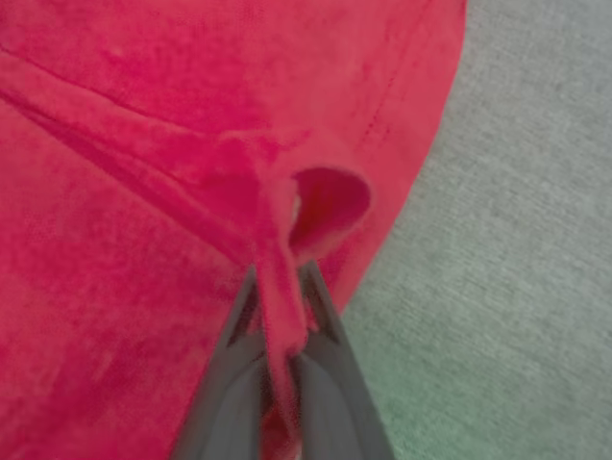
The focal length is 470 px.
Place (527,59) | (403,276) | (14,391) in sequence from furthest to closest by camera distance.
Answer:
(527,59) > (403,276) > (14,391)

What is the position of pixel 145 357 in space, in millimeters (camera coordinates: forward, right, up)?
(113, -38, -30)

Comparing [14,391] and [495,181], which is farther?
[495,181]

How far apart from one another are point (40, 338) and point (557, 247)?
13.8 centimetres

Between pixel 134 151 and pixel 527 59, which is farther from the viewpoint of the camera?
pixel 527 59

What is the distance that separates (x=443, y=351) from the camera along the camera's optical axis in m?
0.127

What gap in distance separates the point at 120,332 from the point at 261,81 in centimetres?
7.6

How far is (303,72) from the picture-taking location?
13.3 cm

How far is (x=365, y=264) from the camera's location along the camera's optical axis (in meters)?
0.127

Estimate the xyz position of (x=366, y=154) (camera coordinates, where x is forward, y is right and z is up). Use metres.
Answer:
(0.132, 0.017, 0.021)

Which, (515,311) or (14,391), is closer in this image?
(14,391)

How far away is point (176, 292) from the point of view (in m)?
0.116

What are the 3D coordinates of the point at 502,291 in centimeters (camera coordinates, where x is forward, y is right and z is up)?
(13.3, 5.3, -1.6)

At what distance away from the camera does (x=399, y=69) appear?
14.1cm

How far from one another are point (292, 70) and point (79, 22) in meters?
0.064

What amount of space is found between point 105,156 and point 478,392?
0.114 meters

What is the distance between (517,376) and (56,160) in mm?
132

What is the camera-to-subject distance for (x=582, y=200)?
144 mm

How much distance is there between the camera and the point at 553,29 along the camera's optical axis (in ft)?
0.525

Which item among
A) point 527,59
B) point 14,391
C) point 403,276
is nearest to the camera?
point 14,391

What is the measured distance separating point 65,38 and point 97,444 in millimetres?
107

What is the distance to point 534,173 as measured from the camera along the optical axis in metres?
0.143

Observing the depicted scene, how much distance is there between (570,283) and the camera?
0.451ft
